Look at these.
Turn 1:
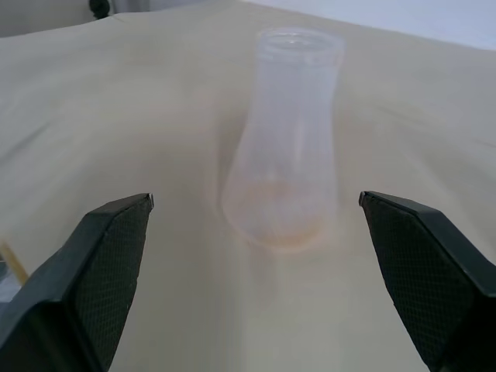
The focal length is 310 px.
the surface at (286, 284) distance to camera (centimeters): 20
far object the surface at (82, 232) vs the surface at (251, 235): surface at (251, 235)
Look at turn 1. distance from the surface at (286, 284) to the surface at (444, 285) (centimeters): 14
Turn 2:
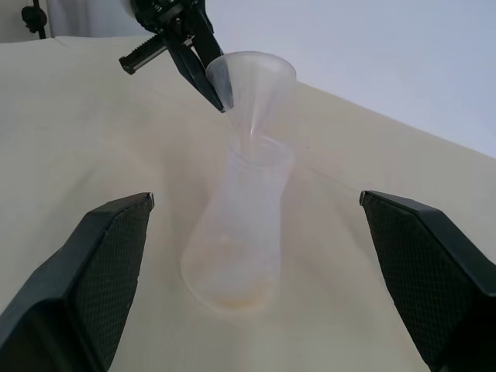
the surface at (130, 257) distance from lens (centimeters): 8
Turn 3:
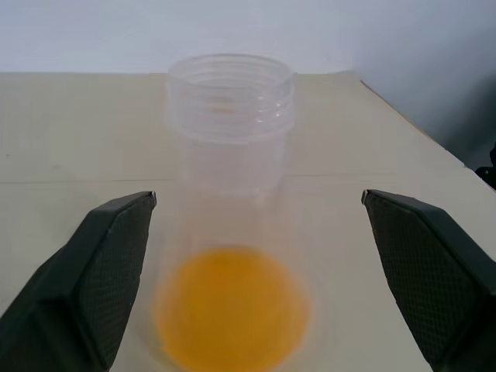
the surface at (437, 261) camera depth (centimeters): 7
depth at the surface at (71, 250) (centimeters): 6
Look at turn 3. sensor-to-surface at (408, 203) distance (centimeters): 8
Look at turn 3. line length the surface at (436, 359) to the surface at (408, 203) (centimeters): 4
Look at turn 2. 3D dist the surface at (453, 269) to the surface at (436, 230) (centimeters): 1
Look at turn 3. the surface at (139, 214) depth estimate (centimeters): 9
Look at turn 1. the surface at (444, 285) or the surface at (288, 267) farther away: surface at (288, 267)
